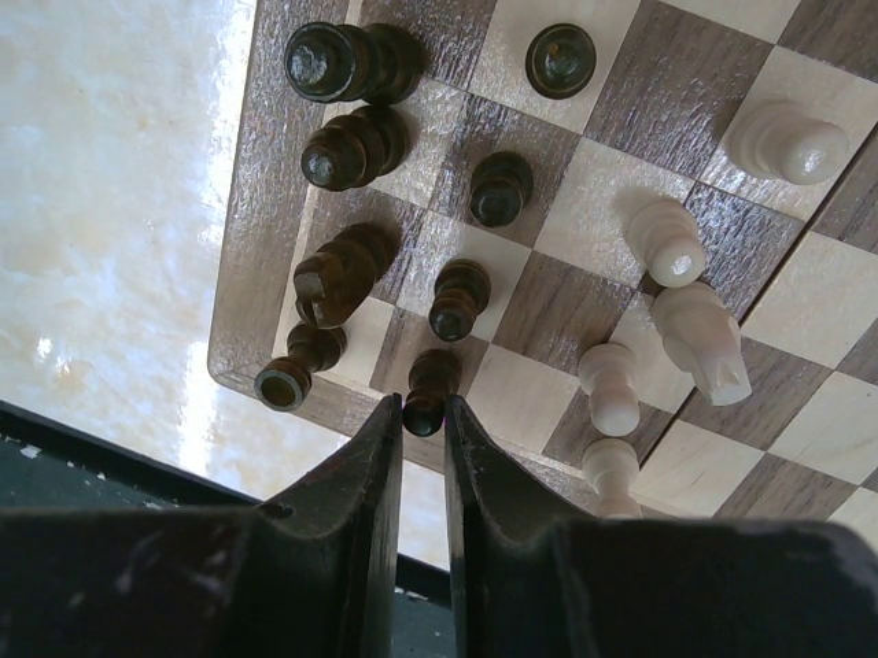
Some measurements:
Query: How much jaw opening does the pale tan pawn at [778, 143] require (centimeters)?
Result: 1.5 cm
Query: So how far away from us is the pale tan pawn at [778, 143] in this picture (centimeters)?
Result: 10.4 cm
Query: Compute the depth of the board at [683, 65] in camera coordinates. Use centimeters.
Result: 11.8 cm
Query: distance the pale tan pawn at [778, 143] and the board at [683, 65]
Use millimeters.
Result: 29 mm
